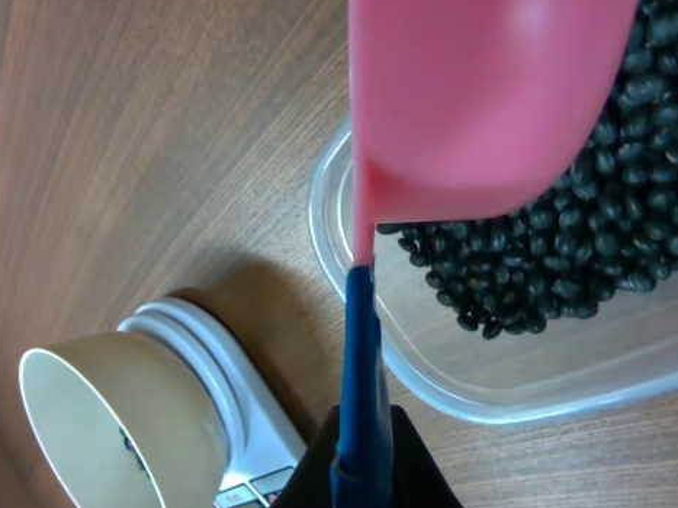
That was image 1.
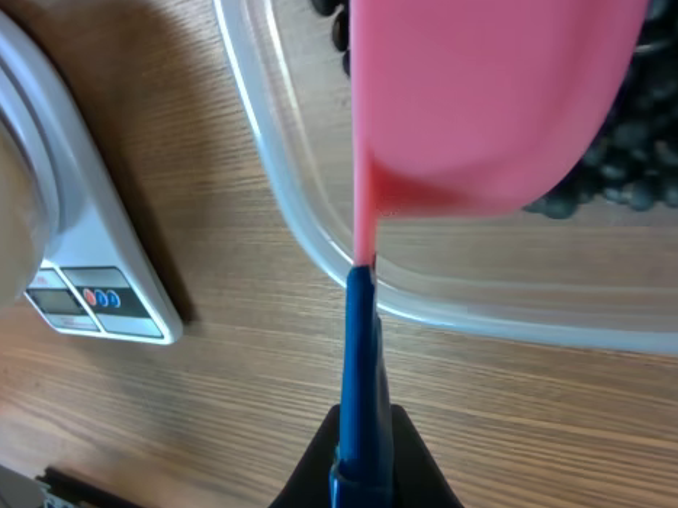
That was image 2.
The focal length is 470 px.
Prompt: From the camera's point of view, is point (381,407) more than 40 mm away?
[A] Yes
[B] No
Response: [A] Yes

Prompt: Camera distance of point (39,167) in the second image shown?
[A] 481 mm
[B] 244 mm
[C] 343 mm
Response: [B] 244 mm

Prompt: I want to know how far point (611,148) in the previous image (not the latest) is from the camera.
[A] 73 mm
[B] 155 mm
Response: [B] 155 mm

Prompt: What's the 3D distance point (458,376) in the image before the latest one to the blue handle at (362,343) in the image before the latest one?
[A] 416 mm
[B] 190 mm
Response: [B] 190 mm

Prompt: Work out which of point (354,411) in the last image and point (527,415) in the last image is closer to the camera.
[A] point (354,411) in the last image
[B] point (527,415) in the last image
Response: [A] point (354,411) in the last image

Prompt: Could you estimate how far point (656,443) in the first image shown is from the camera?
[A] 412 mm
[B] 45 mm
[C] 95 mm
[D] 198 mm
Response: [D] 198 mm

